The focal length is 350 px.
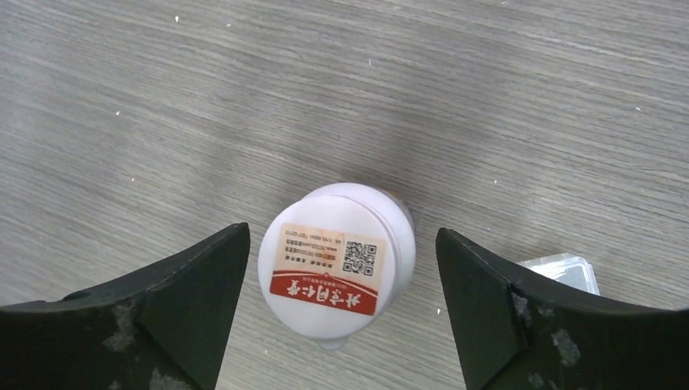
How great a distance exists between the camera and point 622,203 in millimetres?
180

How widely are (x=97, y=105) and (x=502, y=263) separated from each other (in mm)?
263

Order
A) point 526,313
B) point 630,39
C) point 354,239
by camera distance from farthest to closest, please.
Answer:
point 630,39, point 354,239, point 526,313

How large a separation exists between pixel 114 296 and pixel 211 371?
0.171ft

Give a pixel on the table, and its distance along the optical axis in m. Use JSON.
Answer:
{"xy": [162, 97], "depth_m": 0.224}

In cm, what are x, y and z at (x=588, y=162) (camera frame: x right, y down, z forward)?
(12.7, -1.7, 18.2)

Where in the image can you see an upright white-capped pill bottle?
(401,236)

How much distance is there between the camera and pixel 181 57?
22.2cm

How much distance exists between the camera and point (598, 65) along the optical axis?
0.18 meters

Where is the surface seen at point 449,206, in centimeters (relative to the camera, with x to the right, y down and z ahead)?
(5.7, 0.6, 19.5)

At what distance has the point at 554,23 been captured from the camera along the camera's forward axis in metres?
0.18

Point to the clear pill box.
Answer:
(561,270)

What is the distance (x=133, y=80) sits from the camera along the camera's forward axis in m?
0.23

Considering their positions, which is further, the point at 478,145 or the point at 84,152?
the point at 84,152

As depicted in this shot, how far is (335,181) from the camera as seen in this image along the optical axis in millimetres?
206

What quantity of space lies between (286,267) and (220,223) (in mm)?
136

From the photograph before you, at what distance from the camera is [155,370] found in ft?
0.27

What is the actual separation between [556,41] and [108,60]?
0.27 m

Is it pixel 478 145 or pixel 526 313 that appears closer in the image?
pixel 526 313

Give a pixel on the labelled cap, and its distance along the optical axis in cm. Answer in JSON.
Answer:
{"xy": [329, 272], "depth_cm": 9.5}

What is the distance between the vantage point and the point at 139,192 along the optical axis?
0.23 meters
